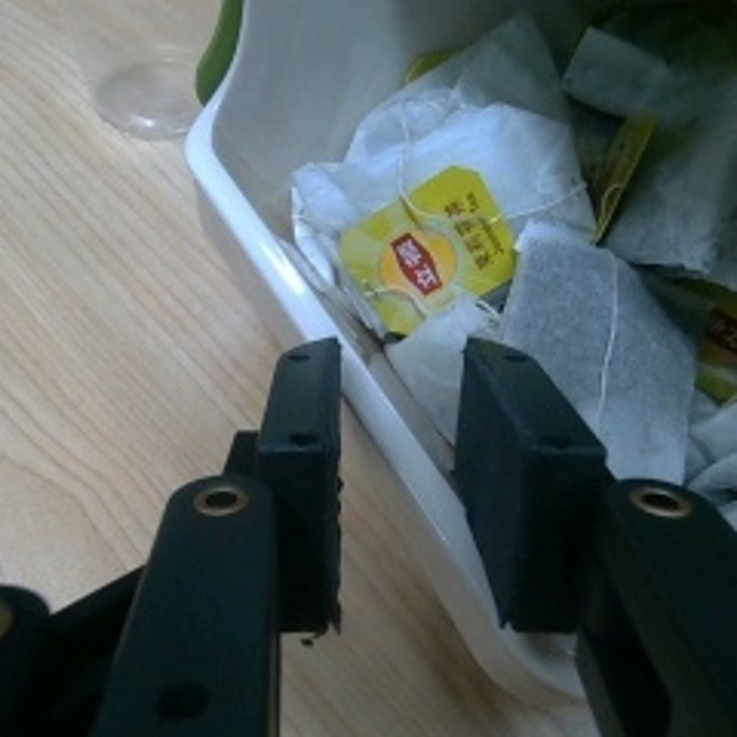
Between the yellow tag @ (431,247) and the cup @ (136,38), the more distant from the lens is the cup.
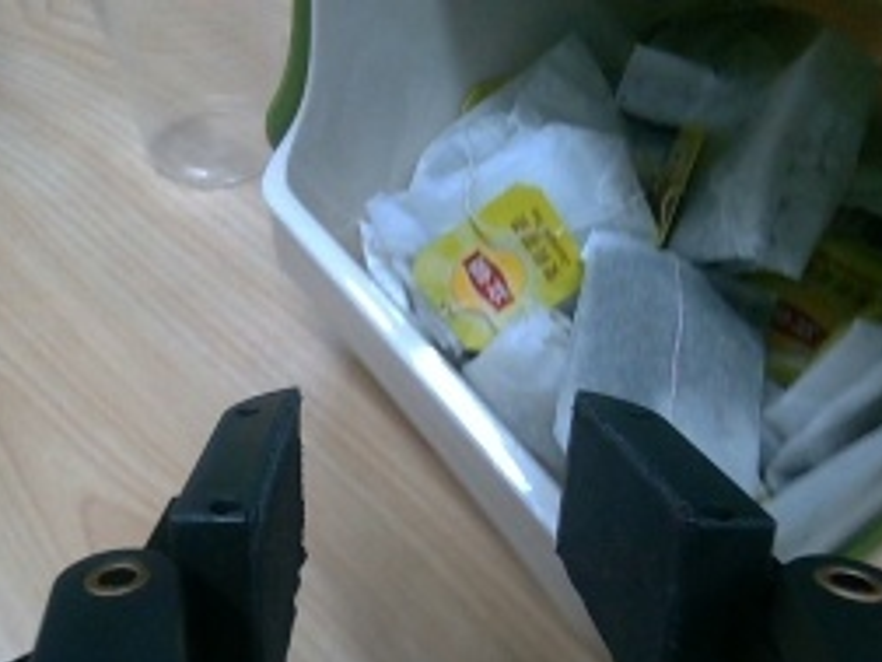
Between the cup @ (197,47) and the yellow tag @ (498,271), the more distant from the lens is the cup.
